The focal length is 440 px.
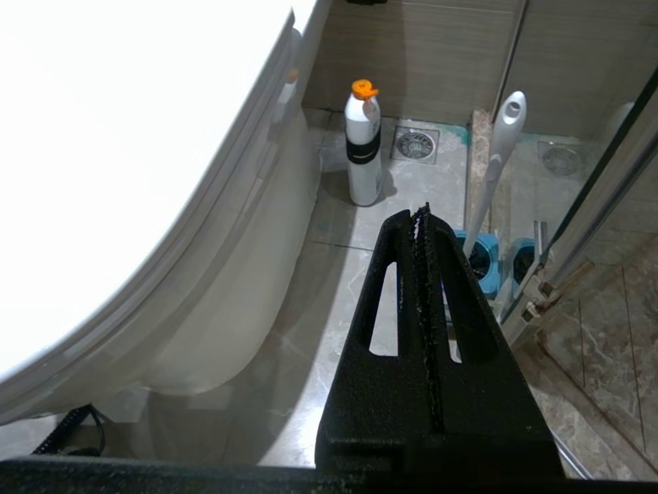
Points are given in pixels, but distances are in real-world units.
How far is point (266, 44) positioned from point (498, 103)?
22.50 inches

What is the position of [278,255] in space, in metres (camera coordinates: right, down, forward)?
(-0.086, 0.014, 0.777)

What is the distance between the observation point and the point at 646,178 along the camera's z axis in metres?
0.274

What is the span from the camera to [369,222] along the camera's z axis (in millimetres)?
874

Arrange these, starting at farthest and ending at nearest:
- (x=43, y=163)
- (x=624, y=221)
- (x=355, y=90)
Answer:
1. (x=355, y=90)
2. (x=43, y=163)
3. (x=624, y=221)

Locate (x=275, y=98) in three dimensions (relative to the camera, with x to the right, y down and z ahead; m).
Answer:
(-0.057, -0.163, 0.489)

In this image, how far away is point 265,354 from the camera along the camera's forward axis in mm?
767

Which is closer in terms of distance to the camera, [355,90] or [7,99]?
[7,99]

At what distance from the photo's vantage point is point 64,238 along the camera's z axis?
0.370 m

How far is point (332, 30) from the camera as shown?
2.796 ft

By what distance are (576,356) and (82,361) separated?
0.684m

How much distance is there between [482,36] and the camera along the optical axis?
0.791 meters

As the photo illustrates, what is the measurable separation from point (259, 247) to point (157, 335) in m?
0.285

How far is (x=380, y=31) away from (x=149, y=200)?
64.1cm

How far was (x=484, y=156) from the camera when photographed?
0.867 meters

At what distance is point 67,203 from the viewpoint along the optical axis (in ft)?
1.272

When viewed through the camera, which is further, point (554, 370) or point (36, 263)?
point (554, 370)

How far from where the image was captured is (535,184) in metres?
0.485

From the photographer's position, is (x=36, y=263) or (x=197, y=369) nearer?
(x=36, y=263)

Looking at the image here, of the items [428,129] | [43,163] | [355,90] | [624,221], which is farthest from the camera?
[428,129]

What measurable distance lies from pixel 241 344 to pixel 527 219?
0.486 meters

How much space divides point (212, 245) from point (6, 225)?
161 mm

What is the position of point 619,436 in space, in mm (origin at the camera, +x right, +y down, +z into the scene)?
(433, 282, 613)
